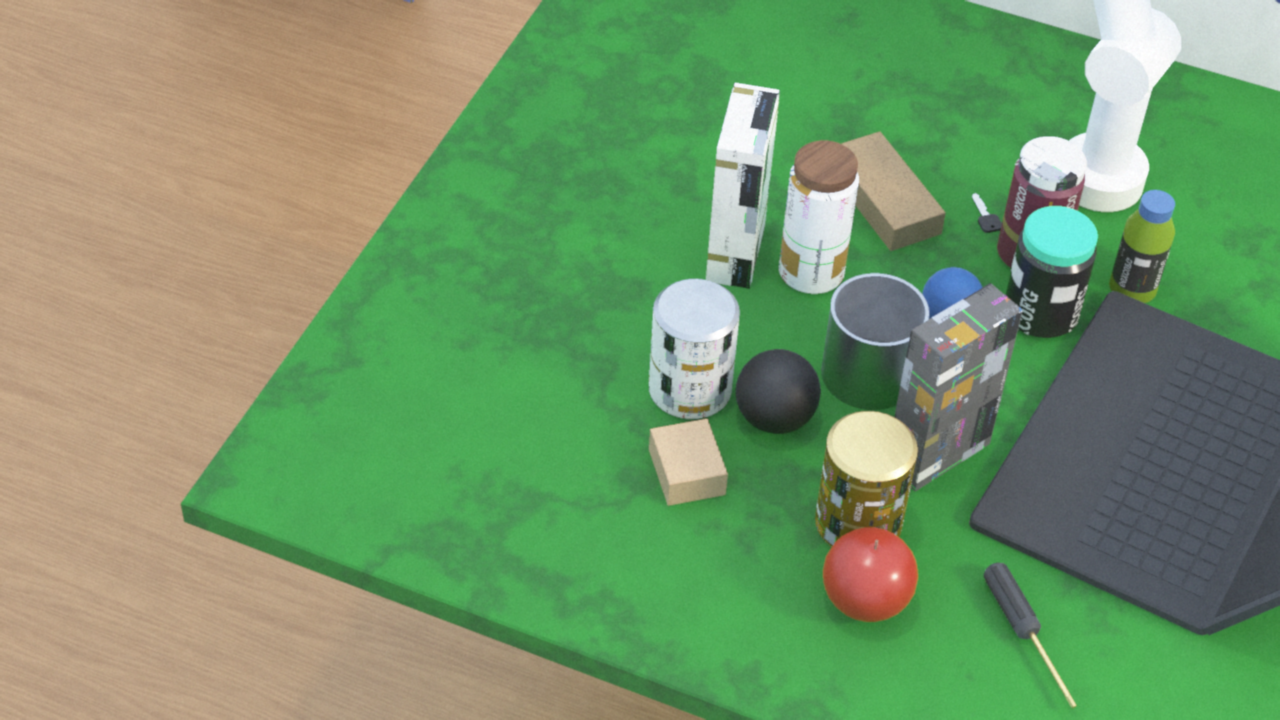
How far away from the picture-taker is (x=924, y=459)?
1.874 m

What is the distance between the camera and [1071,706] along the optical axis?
5.744 ft

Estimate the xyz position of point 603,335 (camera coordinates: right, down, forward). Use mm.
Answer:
(-33, -22, 2012)

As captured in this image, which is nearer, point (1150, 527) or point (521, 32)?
point (1150, 527)

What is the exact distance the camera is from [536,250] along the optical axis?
2.081 metres

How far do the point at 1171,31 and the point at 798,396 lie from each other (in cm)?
50.9

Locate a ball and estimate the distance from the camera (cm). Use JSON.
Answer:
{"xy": [778, 391], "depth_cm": 188.8}

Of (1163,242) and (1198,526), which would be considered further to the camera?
(1163,242)

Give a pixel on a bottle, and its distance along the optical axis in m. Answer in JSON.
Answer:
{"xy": [1144, 248], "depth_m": 2.009}

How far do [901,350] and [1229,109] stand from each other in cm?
56.4

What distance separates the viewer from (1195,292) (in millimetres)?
2076

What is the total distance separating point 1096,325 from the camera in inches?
79.78

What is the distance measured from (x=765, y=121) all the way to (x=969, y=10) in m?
0.478

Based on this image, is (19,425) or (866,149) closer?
(866,149)

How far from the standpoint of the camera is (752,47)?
2287 mm

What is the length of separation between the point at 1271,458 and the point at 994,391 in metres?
0.262

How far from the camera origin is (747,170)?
194.6 cm

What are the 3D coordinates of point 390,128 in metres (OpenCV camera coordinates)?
(-0.371, -0.344, 3.269)

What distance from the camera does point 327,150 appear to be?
3.232m
